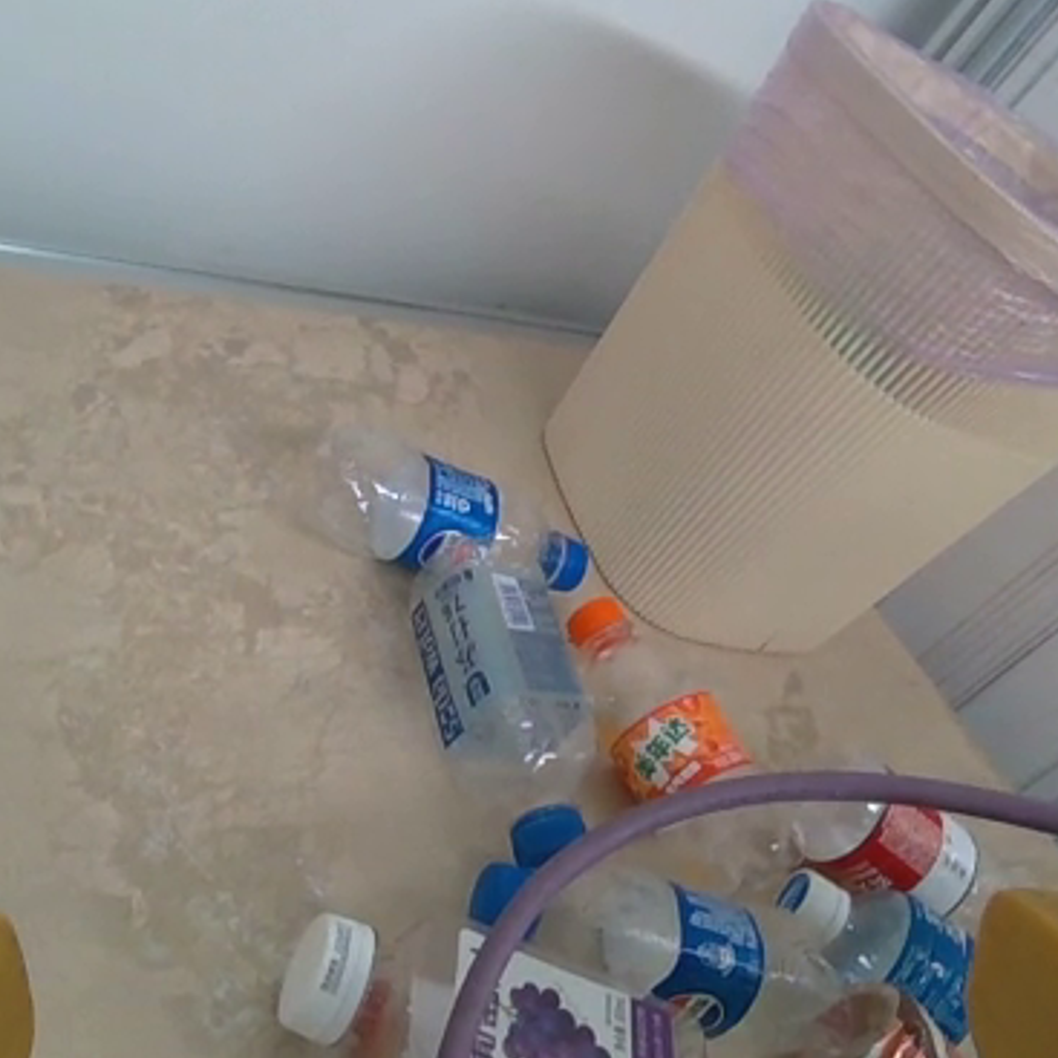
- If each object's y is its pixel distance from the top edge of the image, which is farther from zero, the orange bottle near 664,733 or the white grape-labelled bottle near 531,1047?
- the white grape-labelled bottle
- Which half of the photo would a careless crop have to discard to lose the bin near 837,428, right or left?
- right
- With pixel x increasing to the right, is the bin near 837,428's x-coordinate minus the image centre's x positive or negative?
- positive
